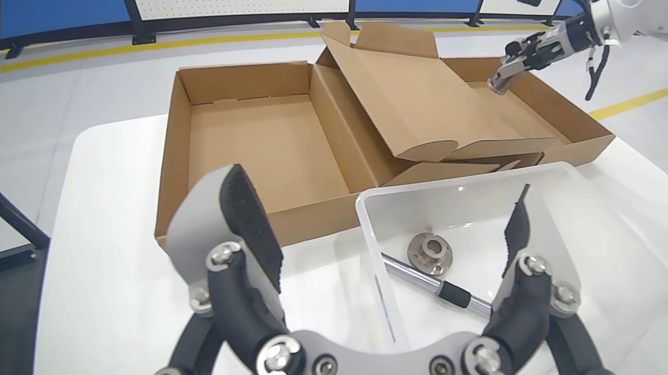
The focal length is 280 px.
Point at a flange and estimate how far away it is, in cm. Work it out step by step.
Pixel: (432, 250)
Endpoints: (409, 245), (451, 262)
Apparent size = √((451 − 409)² + (262 − 245)²) = 45 px
Actual size ≈ 5.6 cm
Distance = focal length × actual size / apparent size = 280 × 5.6 / 45 = 34.8 cm
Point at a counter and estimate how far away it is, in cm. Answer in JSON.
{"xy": [105, 302], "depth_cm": 28.1}
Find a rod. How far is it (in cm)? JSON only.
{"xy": [436, 286], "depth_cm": 32.4}
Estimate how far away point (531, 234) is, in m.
0.090
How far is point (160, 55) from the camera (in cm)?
167.2
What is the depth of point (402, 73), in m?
0.497
